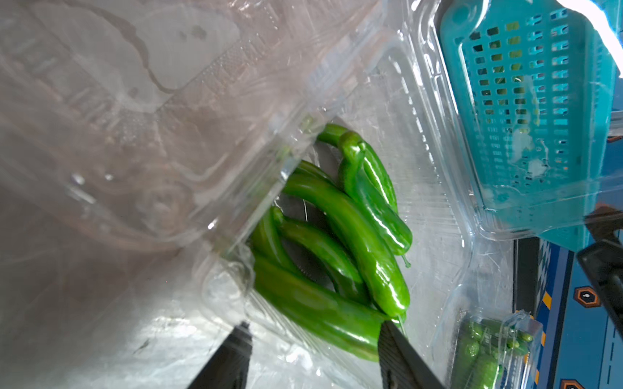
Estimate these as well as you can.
What is the distance between the camera and the surface at 167,210 (centimetres)? Leave out the unit.
Answer:
10.8
Is the surface at 220,156 further back in the scene than the surface at 94,98?
Answer:
Yes.
How far from the camera would you say the surface at 206,49 is (centimetres)? Leave out the unit.
Answer:
11.3
